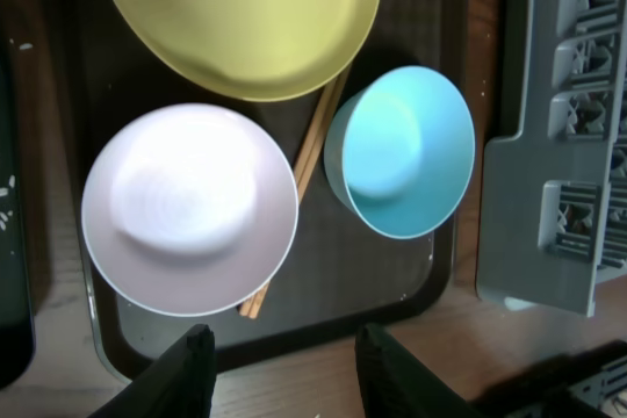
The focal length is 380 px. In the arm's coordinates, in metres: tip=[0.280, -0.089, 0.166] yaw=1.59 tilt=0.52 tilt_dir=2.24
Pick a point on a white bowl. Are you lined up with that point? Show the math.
White bowl: at (191, 202)
Spot straight below the gripper: (173, 224)
Gap right in the image: about 0.012 m
Gap up in the image: about 0.014 m
Image right, in the arm's axes = (cos(yaw), sin(yaw)) = (cos(1.59), sin(1.59)) = (-0.019, 1.000)
Image up, in the arm's axes = (-sin(yaw), cos(yaw)) = (-1.000, -0.019)
Move = gap right * image right + gap up * image up = 0.012 * (-0.019, 1.000) + 0.014 * (-1.000, -0.019) = (-0.014, 0.012) m
Goal = tip + move = (0.280, -0.089) + (-0.014, 0.012) = (0.266, -0.077) m
Length of the move = sqrt((-0.014)^2 + 0.012^2) = 0.018 m
Lined up (within 0.02 m)? 0.018 < 0.02, so yes
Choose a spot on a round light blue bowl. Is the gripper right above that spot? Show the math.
Round light blue bowl: at (400, 151)
Spot straight below the gripper: (173, 224)
Gap right in the image: about 0.185 m
Gap up in the image: about 0.049 m
Image right, in the arm's axes = (cos(yaw), sin(yaw)) = (cos(1.59), sin(1.59)) = (-0.019, 1.000)
Image up, in the arm's axes = (-sin(yaw), cos(yaw)) = (-1.000, -0.019)
Move = gap right * image right + gap up * image up = 0.185 * (-0.019, 1.000) + 0.049 * (-1.000, -0.019) = (-0.053, 0.184) m
Goal = tip + move = (0.280, -0.089) + (-0.053, 0.184) = (0.227, 0.095) m
Length of the move = sqrt((-0.053)^2 + 0.184^2) = 0.191 m
Lined up (within 0.02 m)? 0.191 >= 0.02, so no
